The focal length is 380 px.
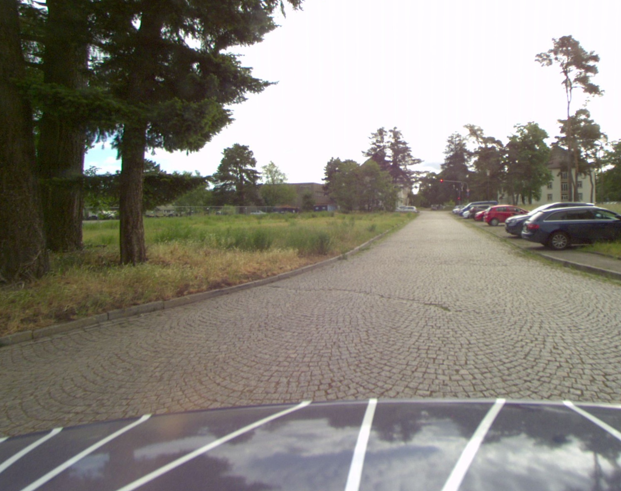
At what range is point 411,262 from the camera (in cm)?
1085

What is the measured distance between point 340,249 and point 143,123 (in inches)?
299

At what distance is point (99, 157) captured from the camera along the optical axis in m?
7.93

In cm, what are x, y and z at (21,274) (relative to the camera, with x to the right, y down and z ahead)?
(-454, 41, 711)

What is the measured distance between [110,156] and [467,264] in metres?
8.70

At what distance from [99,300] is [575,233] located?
1286 cm

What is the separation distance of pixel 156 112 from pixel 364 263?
6982 millimetres

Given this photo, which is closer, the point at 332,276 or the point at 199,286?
the point at 199,286

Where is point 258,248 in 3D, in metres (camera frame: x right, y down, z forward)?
(-1.61, 0.06, 13.48)

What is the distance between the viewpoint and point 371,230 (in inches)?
833

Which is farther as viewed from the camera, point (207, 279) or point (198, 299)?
point (207, 279)

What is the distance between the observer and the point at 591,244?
11014 mm

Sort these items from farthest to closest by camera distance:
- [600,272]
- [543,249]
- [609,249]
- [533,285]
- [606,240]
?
[543,249]
[606,240]
[609,249]
[600,272]
[533,285]

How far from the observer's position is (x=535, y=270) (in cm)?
897

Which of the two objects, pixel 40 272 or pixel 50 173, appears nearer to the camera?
pixel 40 272

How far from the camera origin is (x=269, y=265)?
34.6 feet

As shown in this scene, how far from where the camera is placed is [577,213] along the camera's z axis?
11.2m

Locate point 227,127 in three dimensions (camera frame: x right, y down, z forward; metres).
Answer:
(-1.88, -2.81, 9.21)

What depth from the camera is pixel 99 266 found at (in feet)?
30.7

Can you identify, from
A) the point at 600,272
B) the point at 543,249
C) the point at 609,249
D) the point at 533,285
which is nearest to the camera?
the point at 533,285

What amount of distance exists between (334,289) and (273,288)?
4.93 feet

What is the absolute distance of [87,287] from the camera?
7816 mm

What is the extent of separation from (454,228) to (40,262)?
21.4 meters
